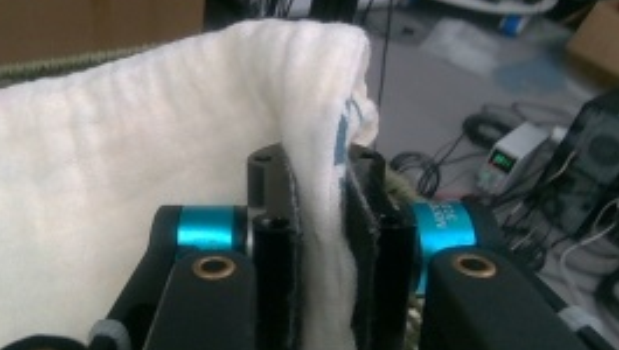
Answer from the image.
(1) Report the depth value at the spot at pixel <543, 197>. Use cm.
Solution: 148.9 cm.
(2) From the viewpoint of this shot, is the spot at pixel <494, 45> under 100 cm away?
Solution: No.
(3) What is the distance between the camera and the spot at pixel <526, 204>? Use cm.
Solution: 151.1 cm.
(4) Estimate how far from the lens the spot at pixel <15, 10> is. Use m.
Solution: 1.438 m.
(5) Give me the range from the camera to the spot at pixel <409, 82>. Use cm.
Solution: 204.8 cm.
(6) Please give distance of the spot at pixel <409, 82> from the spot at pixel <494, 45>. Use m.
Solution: 0.643 m.
